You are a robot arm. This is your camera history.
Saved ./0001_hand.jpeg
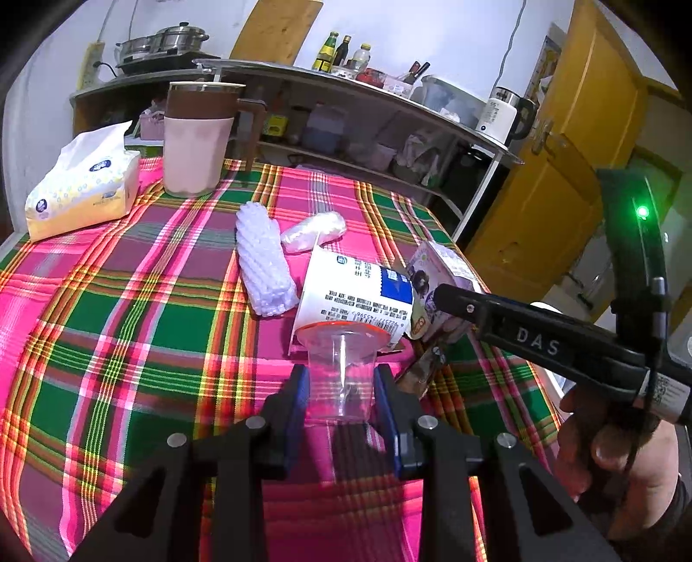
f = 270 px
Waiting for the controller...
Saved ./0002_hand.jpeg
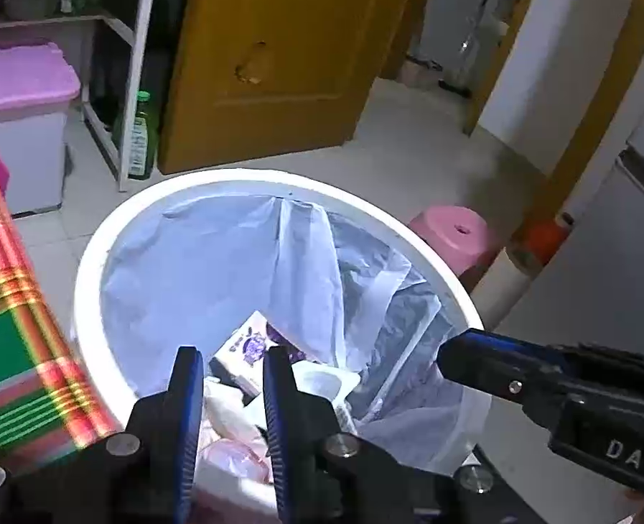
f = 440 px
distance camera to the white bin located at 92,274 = 197 mm
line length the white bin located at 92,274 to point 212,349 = 156 mm
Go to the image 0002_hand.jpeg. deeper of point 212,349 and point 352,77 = Point 352,77
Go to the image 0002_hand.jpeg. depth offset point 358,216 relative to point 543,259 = -717 mm
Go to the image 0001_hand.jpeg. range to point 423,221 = 397 mm
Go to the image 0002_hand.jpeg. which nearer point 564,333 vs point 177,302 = Point 177,302
